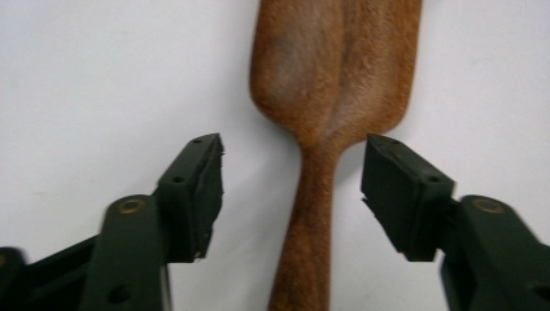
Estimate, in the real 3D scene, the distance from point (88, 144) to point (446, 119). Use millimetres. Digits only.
217
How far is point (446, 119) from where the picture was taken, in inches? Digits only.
6.8
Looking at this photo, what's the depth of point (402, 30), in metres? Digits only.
0.137
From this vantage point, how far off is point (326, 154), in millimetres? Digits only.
136
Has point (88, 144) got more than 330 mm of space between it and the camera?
No
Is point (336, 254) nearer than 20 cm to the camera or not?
Yes
